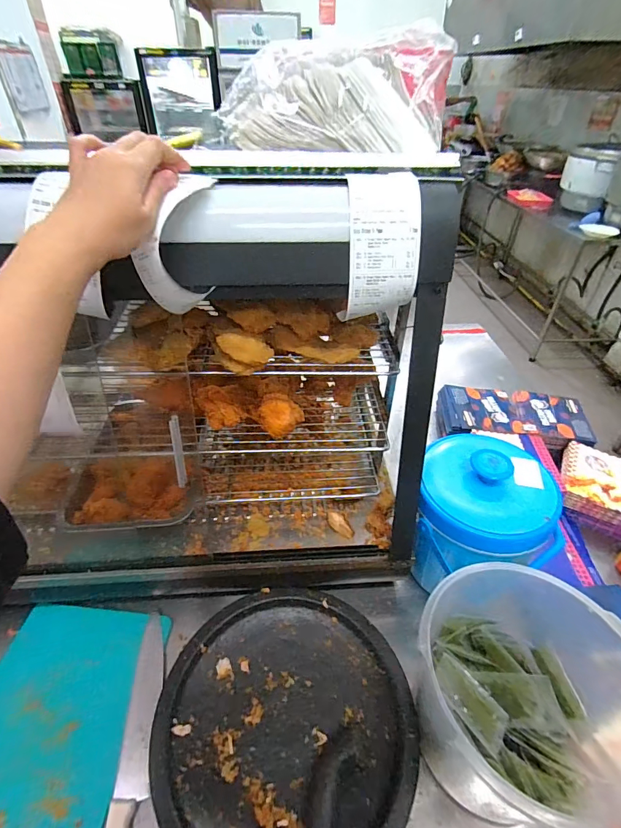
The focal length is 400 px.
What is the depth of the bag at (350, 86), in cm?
49.7
